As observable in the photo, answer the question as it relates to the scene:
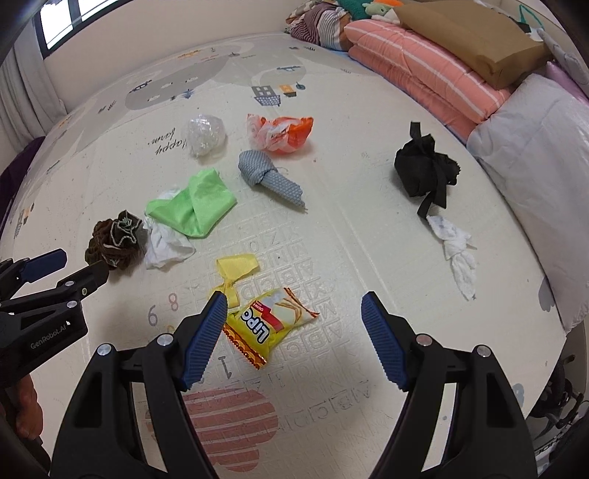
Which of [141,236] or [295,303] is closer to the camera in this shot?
[295,303]

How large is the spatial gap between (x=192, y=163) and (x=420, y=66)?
1.896ft

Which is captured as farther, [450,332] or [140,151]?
[140,151]

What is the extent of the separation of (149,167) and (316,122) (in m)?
0.318

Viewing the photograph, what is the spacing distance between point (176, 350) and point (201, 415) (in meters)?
0.186

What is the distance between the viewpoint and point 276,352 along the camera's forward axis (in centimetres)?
21.0

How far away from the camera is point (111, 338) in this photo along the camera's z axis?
199 mm

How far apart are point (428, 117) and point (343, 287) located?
48.3 cm

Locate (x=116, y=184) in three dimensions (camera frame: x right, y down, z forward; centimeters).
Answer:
(-32.7, -9.7, 31.5)

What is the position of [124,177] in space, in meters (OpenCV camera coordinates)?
(-0.315, -0.110, 0.323)

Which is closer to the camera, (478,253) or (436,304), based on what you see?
(436,304)

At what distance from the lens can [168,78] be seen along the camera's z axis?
57.2cm

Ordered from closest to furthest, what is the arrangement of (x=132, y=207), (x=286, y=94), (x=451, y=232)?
(x=451, y=232) < (x=132, y=207) < (x=286, y=94)

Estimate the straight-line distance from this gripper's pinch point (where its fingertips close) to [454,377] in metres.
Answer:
0.096

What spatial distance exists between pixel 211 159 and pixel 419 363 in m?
0.368

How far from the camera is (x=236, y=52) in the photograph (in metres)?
0.674

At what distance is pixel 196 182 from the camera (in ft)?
0.890

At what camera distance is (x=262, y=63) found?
563 millimetres

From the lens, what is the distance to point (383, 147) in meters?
0.358

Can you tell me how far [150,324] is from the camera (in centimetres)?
21.6

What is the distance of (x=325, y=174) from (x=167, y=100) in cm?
47.5

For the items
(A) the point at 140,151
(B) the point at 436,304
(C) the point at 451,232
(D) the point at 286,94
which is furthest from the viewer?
(D) the point at 286,94

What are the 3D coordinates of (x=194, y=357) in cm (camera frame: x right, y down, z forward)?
(-3.9, 4.7, 7.3)

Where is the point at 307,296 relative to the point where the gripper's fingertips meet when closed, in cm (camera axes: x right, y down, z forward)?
(1.3, 2.8, 10.9)

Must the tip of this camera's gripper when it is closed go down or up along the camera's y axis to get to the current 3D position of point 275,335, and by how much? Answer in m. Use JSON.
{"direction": "down", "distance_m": 0.056}

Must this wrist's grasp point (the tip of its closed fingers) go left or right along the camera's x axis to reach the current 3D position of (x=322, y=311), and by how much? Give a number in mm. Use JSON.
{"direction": "right", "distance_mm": 29}

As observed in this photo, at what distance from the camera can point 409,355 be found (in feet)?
0.230
